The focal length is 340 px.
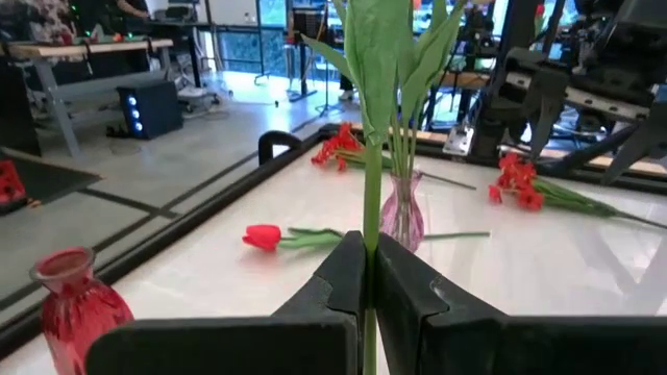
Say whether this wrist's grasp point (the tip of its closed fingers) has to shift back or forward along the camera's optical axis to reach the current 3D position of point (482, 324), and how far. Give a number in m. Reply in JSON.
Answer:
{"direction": "back", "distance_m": 0.070}

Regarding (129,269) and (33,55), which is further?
(33,55)

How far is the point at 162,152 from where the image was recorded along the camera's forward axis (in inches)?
111.13

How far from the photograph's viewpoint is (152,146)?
2.938 m

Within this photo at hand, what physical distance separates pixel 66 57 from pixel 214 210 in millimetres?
3095

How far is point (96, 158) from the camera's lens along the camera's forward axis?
8.787 ft

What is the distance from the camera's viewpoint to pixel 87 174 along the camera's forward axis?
2423 millimetres

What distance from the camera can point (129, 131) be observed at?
3085mm

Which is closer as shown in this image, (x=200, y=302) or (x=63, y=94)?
(x=200, y=302)

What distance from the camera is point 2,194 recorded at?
6.375 ft

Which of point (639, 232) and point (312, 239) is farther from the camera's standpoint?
point (639, 232)

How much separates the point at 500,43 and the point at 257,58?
4.870 m

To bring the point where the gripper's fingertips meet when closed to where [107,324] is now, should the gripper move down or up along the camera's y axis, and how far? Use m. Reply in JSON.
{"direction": "down", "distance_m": 0.083}

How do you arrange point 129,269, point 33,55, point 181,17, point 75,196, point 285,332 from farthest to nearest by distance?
point 181,17
point 33,55
point 75,196
point 129,269
point 285,332

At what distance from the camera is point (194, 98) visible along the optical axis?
3844 mm

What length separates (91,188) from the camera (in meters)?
2.250

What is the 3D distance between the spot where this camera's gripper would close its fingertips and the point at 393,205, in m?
0.289

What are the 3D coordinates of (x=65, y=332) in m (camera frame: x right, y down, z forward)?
(-0.194, 0.101, 0.238)

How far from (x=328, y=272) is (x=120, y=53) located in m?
3.822

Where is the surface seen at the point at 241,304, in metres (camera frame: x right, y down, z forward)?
(-0.097, 0.115, 0.340)

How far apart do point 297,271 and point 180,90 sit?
13.887 feet

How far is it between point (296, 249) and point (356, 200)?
6.10 inches

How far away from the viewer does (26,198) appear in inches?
80.38

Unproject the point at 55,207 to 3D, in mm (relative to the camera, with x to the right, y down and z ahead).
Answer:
(-1702, 104, 2020)

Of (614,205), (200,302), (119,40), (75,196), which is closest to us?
(200,302)

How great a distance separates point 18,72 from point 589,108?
3480mm

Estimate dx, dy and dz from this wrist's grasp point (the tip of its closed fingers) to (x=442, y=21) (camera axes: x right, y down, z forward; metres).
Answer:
(0.075, -0.156, 0.162)
